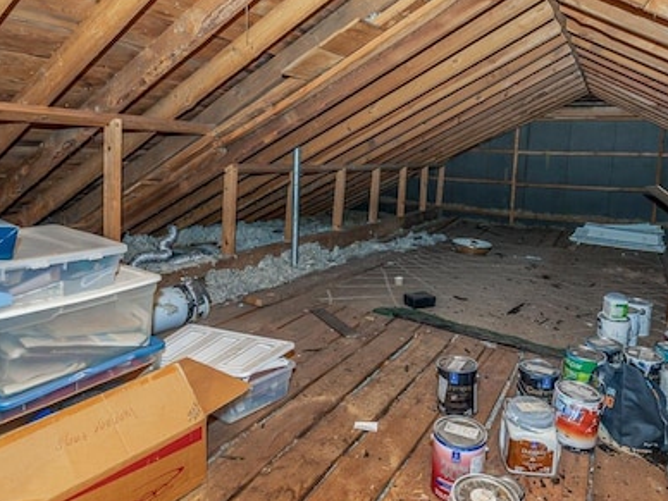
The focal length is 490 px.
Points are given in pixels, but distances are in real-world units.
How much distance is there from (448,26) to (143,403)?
258cm

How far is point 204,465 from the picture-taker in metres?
1.72

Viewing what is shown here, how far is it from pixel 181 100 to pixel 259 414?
180 centimetres

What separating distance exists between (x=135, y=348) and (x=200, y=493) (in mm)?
607

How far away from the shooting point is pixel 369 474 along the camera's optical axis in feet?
5.82

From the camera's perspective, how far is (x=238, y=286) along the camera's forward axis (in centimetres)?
383

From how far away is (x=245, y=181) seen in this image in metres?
4.55

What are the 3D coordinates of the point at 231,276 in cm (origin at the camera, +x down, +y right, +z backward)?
(19, -78, -395)

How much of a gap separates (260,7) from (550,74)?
3.42 metres

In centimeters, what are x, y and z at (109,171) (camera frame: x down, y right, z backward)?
(-47, -127, -290)

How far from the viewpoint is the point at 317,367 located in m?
2.60

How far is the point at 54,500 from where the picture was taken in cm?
129

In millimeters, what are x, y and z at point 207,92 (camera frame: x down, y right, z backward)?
(-900, -701, -2763)

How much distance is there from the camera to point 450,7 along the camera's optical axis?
9.09ft

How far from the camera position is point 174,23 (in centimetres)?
228

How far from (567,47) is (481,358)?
307 centimetres

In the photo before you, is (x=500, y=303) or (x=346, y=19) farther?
(x=500, y=303)

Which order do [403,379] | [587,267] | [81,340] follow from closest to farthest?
[81,340]
[403,379]
[587,267]

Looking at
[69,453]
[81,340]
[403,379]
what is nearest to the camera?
[69,453]

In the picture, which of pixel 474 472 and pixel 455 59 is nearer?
pixel 474 472

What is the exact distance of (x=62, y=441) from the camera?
53.9 inches

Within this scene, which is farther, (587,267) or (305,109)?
(587,267)

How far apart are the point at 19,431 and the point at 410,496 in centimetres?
113
